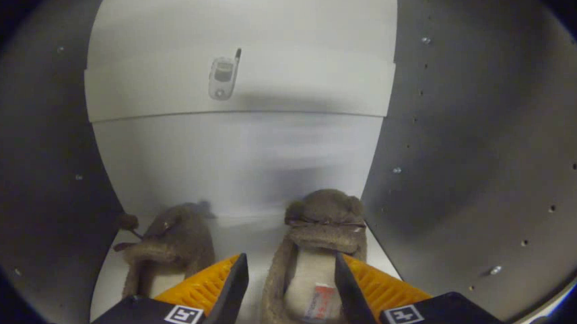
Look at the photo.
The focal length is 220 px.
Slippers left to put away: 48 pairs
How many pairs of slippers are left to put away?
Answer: There are 48 pairs of slippers left to put away.
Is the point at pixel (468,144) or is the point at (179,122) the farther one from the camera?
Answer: The point at (179,122).
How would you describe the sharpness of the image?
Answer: Somewhat soft and blurry.
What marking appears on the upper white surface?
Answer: It bears a grey picture resembling a mobile phone with an antenna.
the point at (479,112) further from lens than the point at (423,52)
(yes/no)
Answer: No.
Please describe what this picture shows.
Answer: A gripper with orange and black fingers is positioned near two fuzzy brown slipper-like items in front of a white surface, with grey curved surfaces on either side.
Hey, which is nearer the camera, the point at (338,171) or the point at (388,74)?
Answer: The point at (388,74).
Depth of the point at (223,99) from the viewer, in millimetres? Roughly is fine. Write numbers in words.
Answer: Two hundred twelve millimetres.
